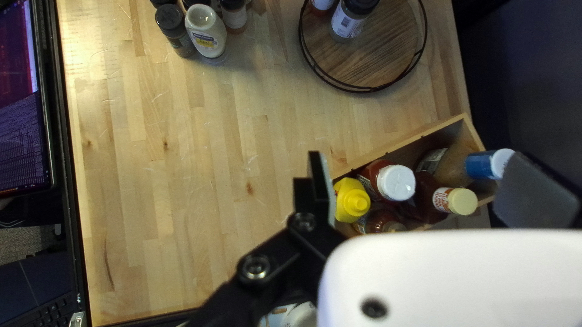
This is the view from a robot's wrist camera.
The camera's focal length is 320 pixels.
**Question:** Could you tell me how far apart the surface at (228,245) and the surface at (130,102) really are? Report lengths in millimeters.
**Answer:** 320 mm

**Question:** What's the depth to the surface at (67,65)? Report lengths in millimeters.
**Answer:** 581 mm

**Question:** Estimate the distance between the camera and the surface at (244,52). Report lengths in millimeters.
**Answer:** 610 mm

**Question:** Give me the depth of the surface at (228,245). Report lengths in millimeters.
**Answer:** 586 mm

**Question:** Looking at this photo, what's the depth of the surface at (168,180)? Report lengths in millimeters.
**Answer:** 583 mm

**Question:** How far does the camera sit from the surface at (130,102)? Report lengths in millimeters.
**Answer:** 586 mm

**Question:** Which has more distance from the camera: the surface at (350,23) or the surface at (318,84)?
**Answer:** the surface at (318,84)

